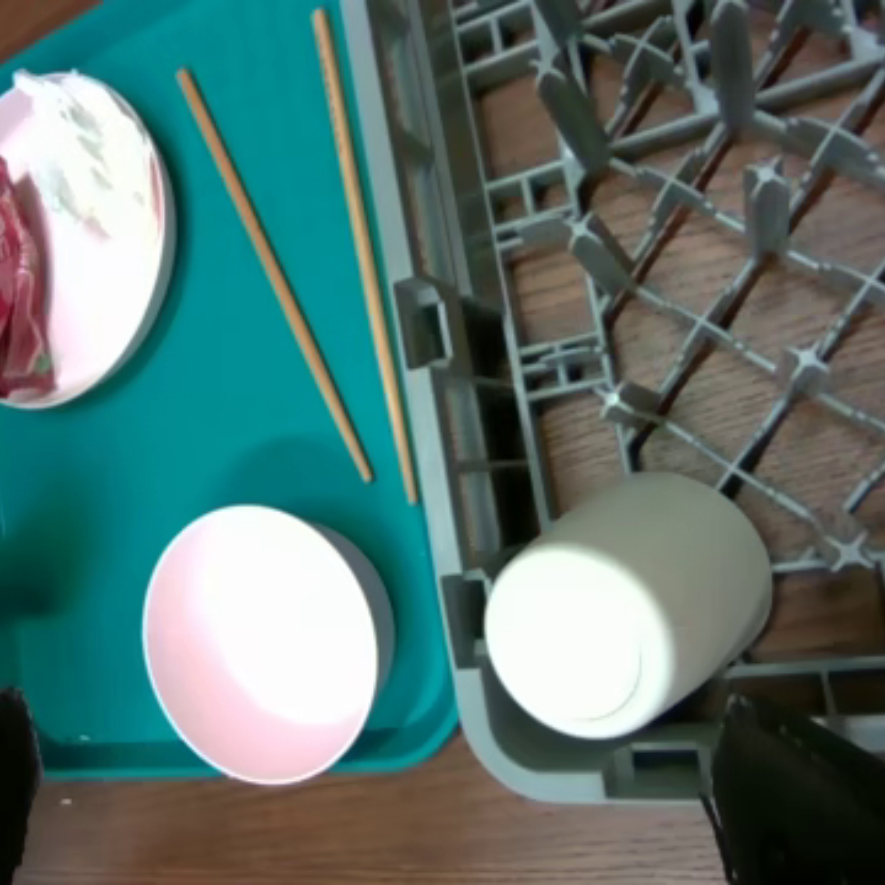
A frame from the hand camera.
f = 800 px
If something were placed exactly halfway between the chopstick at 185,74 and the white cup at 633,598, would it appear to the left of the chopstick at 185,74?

no

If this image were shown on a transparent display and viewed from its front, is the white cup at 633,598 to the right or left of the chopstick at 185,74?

right

